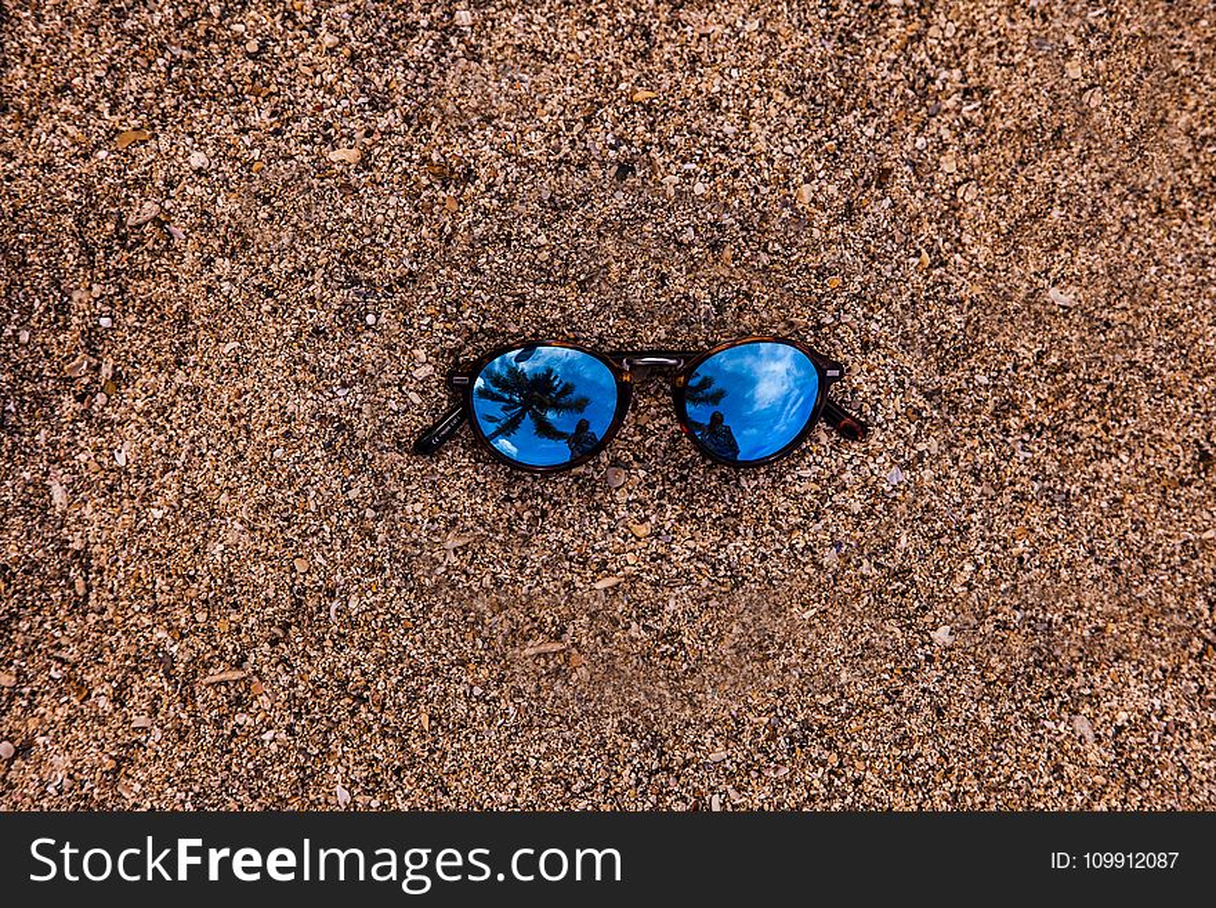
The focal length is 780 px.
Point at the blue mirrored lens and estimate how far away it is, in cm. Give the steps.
Location: (545, 404)
Opposite edges: (473, 407), (615, 401)
Apparent span = sqrt((615 - 473)^2 + (407 - 401)^2) = 142 px
Real span ≈ 5.0 cm
Distance = focal length * real span / apparent span = 780 * 5.0 / 142 = 27.5 cm
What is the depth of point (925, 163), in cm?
29.4
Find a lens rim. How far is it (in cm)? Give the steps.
Location: (554, 466)
Opposite edges: (463, 402), (628, 407)
Apparent span = sqrt((628 - 463)^2 + (407 - 402)^2) = 165 px
Real span ≈ 5.8 cm
Distance = focal length * real span / apparent span = 780 * 5.8 / 165 = 27.4 cm
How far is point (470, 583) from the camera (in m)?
0.287
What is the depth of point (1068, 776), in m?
0.295
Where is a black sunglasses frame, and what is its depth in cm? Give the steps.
Location: (625, 384)
Opposite edges: (418, 438), (840, 376)
Apparent span = sqrt((840 - 418)^2 + (438 - 376)^2) = 427 px
Real span ≈ 15.1 cm
Distance = focal length * real span / apparent span = 780 * 15.1 / 427 = 27.6 cm
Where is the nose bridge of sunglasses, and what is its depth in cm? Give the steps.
Location: (650, 365)
Opposite edges: (621, 368), (687, 360)
Apparent span = sqrt((687 - 621)^2 + (368 - 360)^2) = 66 px
Real span ≈ 2.4 cm
Distance = focal length * real span / apparent span = 780 * 2.4 / 66 = 28.4 cm
